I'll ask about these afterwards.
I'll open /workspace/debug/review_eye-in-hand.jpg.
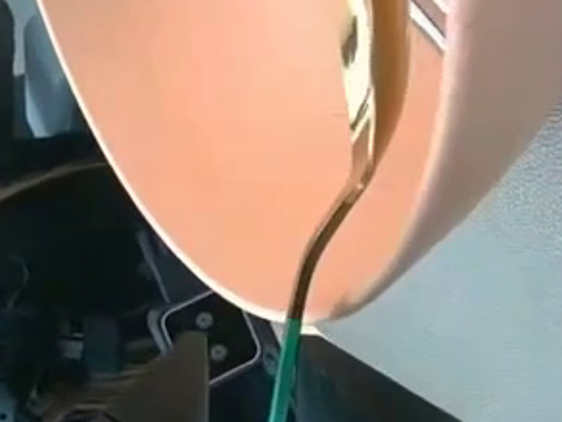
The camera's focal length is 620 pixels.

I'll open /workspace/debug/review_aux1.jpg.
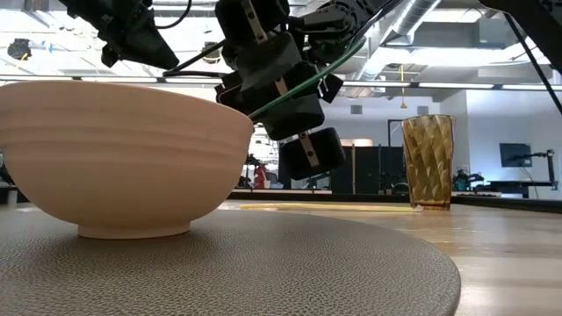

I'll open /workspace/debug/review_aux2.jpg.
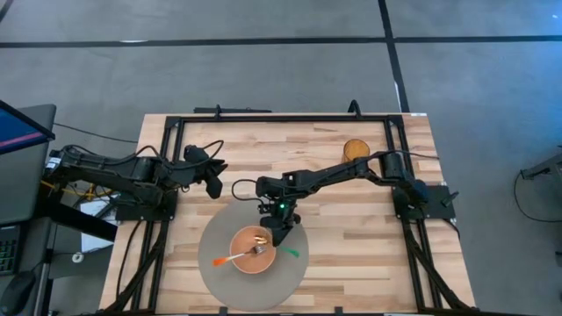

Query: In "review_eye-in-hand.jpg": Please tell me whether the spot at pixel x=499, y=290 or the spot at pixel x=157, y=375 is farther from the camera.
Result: Of the spot at pixel x=499, y=290 and the spot at pixel x=157, y=375, the more distant from the viewpoint is the spot at pixel x=499, y=290.
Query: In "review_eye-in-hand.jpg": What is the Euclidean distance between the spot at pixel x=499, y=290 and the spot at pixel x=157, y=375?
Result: The estimated distance from the spot at pixel x=157, y=375 to the spot at pixel x=499, y=290 is 0.124 meters.
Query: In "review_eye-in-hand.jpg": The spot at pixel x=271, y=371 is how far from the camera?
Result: The distance between the lens and the spot at pixel x=271, y=371 is 0.351 meters.
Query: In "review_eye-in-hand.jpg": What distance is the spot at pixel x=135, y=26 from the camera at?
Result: The camera is separated from the spot at pixel x=135, y=26 by 0.185 meters.
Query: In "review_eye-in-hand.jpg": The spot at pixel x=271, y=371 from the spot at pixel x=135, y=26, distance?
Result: The distance separating the spot at pixel x=271, y=371 and the spot at pixel x=135, y=26 is roughly 0.224 meters.
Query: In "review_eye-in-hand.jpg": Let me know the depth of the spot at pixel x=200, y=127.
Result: The depth at the spot at pixel x=200, y=127 is 0.180 meters.
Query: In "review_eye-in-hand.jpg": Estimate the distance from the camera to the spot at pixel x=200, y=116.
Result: Seen from the camera, the spot at pixel x=200, y=116 lies at a depth of 0.182 meters.
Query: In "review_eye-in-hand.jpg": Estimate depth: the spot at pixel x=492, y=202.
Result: From the lens, the spot at pixel x=492, y=202 is about 0.171 meters away.
